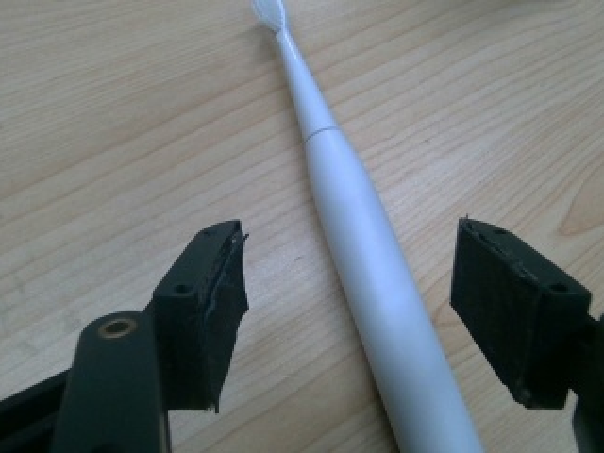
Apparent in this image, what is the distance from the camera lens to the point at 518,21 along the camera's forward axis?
0.210 m

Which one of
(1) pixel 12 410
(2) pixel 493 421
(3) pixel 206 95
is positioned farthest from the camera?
(3) pixel 206 95

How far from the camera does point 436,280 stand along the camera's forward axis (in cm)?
16.2

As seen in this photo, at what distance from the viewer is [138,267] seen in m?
0.157

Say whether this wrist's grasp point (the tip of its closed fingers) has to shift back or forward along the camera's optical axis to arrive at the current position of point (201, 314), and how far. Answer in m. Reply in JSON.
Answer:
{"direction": "back", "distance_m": 0.043}

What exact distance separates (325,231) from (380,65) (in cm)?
9.3

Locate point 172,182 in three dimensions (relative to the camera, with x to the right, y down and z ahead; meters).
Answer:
(-0.053, -0.018, 0.170)

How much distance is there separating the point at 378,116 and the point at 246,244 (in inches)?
3.31

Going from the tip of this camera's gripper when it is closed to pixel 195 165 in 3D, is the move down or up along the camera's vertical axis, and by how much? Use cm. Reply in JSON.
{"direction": "up", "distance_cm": 3.3}

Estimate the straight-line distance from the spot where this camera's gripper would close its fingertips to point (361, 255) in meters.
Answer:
0.033

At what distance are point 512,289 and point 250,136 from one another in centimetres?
13.0

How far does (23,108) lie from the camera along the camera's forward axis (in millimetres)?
177

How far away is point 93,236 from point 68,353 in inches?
1.73

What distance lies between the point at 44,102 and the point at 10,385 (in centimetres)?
11.6

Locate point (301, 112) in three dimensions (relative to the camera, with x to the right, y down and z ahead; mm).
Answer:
(0, -46, 167)

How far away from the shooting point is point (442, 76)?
0.196 m

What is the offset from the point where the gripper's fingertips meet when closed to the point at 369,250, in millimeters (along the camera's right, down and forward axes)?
(13, 1, 31)

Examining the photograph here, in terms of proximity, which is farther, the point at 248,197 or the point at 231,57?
the point at 231,57

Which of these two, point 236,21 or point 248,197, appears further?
point 236,21

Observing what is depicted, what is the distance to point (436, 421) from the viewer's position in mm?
127

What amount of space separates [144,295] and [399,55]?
158 mm

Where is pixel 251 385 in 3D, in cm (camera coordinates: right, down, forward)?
(-1.8, 5.7, 14.5)

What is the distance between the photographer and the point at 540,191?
0.178 meters

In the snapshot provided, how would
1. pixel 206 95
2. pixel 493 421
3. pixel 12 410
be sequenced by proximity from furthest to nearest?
pixel 206 95, pixel 493 421, pixel 12 410

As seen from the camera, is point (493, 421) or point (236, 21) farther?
point (236, 21)

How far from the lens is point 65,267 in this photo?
0.511ft

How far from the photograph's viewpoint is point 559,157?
0.603 ft
